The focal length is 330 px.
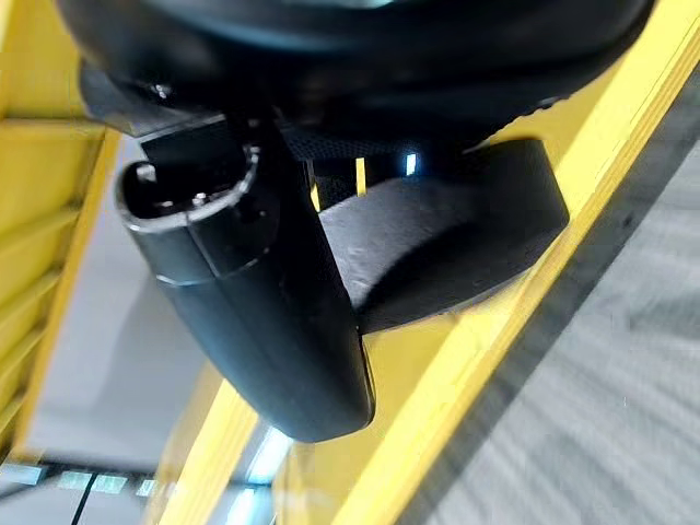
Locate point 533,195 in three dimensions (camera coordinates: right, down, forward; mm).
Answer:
(47, -20, 85)

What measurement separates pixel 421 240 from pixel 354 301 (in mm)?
23

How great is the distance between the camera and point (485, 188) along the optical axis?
8.3 centimetres

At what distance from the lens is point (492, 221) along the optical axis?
8.2 cm

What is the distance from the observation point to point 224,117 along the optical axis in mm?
50

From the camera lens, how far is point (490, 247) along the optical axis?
3.22 inches

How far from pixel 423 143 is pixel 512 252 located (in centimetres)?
3.8

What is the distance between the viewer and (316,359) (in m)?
0.069

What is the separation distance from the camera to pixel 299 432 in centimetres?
8.1

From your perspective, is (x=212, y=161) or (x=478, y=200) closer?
(x=212, y=161)

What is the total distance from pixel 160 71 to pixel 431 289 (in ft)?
0.222

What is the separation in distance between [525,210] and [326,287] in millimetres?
55

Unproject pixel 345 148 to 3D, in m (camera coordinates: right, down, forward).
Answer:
(-0.001, -0.023, 0.062)

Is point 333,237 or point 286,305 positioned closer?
point 286,305

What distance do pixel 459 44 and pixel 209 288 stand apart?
53mm

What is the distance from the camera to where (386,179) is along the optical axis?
9.3 centimetres

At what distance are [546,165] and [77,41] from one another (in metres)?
0.102

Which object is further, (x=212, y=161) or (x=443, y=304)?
(x=443, y=304)

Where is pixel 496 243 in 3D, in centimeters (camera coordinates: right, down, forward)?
(3.7, -0.7, 8.2)

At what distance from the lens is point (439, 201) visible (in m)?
0.084

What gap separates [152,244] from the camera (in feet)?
0.174
